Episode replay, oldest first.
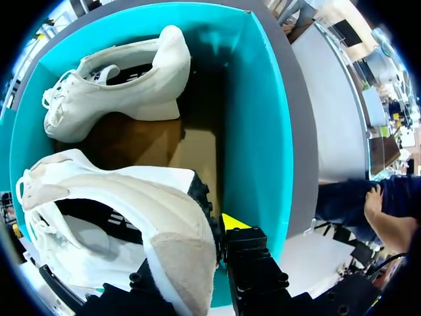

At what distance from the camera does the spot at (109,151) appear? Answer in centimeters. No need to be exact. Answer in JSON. {"answer_cm": 18}
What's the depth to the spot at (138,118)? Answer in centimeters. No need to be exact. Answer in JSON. {"answer_cm": 18}
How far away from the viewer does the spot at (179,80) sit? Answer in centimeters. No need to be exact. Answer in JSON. {"answer_cm": 13}
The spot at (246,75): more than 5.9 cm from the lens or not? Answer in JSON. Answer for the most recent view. {"answer": true}
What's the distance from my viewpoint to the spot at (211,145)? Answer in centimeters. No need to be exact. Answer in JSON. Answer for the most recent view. {"answer_cm": 21}
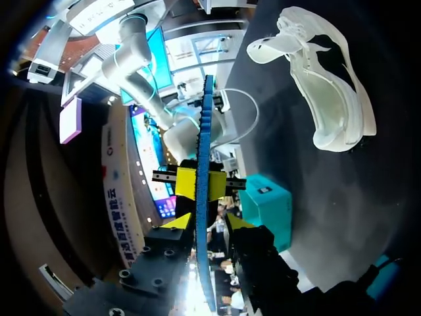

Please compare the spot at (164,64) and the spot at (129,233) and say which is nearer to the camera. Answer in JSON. {"answer": "spot at (164,64)"}
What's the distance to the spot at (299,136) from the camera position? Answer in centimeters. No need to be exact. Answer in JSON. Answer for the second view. {"answer_cm": 33}
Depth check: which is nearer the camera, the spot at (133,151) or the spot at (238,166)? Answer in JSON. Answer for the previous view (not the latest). {"answer": "spot at (238,166)"}
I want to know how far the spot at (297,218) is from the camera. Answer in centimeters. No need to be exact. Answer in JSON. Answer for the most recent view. {"answer_cm": 41}
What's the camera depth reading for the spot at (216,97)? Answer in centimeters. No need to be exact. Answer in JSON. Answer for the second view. {"answer_cm": 327}
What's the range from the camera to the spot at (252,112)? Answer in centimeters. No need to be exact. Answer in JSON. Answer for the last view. {"answer_cm": 62}
